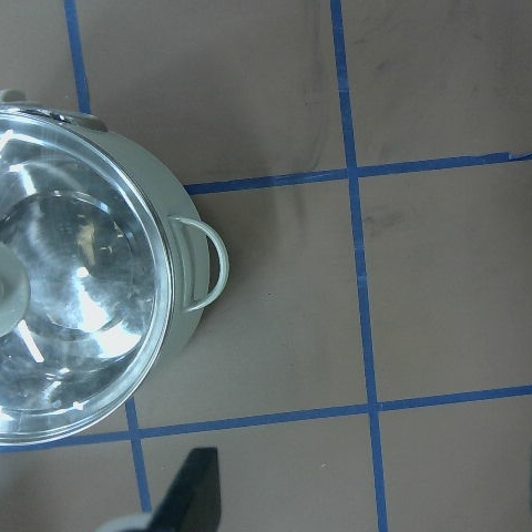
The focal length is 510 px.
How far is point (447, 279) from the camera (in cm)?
50.8
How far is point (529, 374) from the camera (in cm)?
52.4
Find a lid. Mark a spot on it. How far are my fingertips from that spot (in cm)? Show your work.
Where the fingertips would meet: pixel (371, 455), depth ≈ 16.0 cm
Lid: pixel (72, 266), depth ≈ 45.4 cm
Forward = object depth - fingertip depth = 45.4 - 16.0 = 29.4 cm
Right of the fingertips ≈ -24.6 cm
Down from the fingertips ≈ -5.7 cm
Distance = √(forward² + right² + down²) = √(29.4² + (-24.6)² + (-5.7)²) = 38.8 cm
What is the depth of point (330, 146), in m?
0.486
